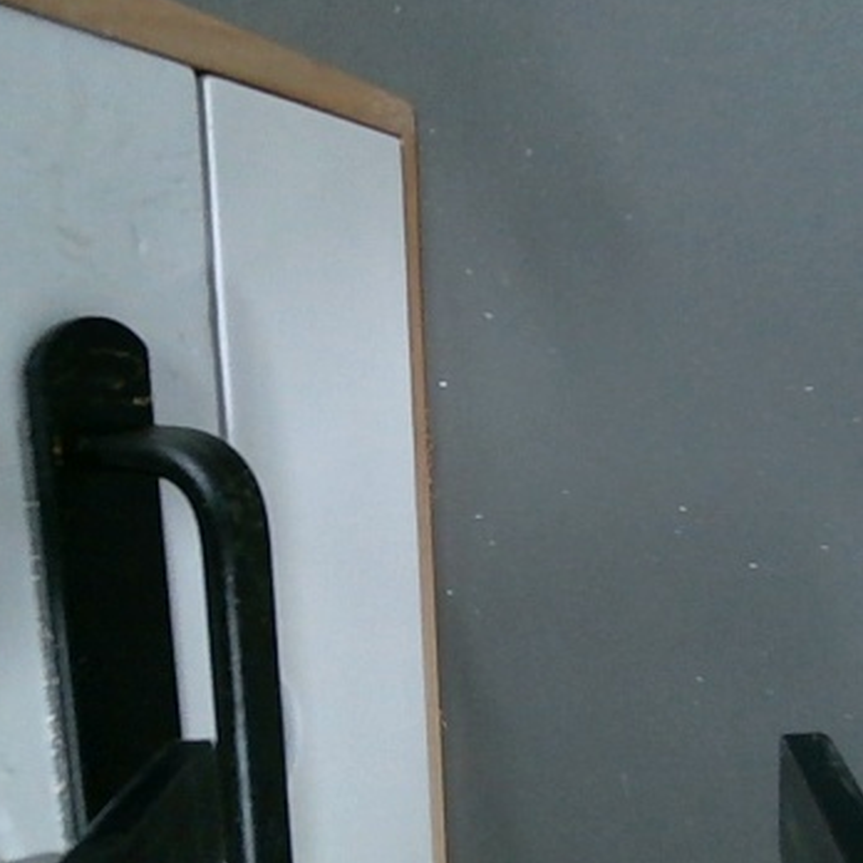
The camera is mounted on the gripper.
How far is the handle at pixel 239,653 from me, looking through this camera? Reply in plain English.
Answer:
The handle at pixel 239,653 has a depth from the camera of 17.4 centimeters.
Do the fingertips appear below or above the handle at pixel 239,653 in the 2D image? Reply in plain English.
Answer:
In the 2D image, the fingertips are below the handle at pixel 239,653.
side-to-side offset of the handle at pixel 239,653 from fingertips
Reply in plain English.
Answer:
The off-center distance of the handle at pixel 239,653 from the gripper centerline is 4.8 centimeters to the left.
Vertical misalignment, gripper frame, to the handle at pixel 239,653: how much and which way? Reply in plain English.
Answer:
To line the gripper up with the handle at pixel 239,653 in its own frame, it must move 2.2 centimeters up.
